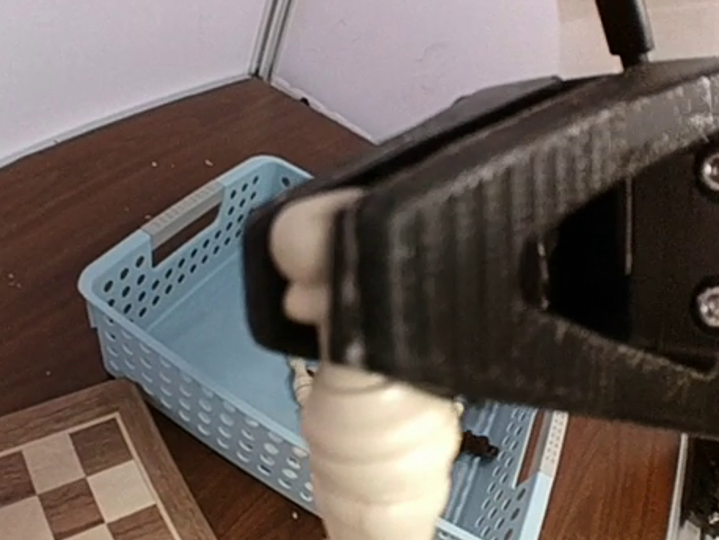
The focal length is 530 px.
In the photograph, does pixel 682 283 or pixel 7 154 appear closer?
pixel 682 283

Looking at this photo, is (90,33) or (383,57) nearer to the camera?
(90,33)

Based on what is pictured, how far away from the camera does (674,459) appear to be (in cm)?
43.4

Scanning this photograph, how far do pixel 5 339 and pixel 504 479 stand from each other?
0.36 m

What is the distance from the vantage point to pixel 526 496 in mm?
270

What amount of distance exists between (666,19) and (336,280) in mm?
100

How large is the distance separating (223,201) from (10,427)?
0.22 metres

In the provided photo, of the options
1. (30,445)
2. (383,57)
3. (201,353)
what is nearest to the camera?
(30,445)

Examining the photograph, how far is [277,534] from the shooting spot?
28.8 centimetres

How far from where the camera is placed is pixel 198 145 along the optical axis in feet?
1.83

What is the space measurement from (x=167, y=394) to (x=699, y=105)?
0.30 metres

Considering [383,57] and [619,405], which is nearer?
[619,405]

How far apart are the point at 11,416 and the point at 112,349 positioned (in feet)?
0.25

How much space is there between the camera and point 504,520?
0.897ft

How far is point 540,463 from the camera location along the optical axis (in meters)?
0.28

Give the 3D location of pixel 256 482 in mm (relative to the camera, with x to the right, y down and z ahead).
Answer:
(-65, 133, 309)

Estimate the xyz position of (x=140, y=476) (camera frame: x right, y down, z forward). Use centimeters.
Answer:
(-12.4, 11.4, 26.4)

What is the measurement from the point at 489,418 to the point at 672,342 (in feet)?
1.12

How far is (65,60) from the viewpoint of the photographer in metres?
0.47

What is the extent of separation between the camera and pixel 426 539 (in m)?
0.06

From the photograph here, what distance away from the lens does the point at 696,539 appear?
0.37 metres

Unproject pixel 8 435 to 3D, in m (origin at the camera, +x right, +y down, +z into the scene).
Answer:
(-0.205, 0.092, 0.250)

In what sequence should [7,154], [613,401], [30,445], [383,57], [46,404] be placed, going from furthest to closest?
[383,57]
[7,154]
[46,404]
[30,445]
[613,401]
